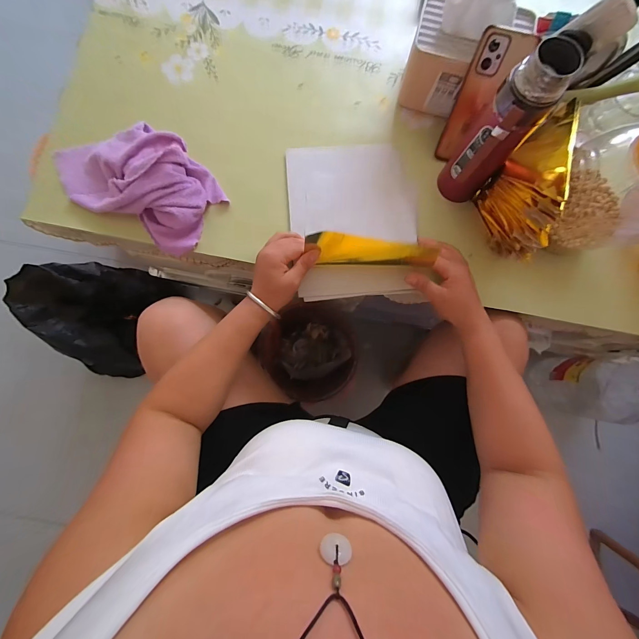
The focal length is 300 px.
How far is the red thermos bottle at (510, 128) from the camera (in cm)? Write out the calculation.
Edges: (575, 40), (440, 194)
True span ≈ 27.5 cm
Span in the image = √((575 - 440)² + (194 - 40)²) = 205 px
Distance from the camera = focal length × true span / span in the image = 300 × 27.5 / 205 = 40.2 cm
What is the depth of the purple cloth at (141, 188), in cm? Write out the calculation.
Edges: (54, 156), (201, 236)
True span ≈ 26.2 cm
Span in the image = √((201 - 54)² + (236 - 156)²) = 167 px
Distance from the camera = focal length × true span / span in the image = 300 × 26.2 / 167 = 47.1 cm
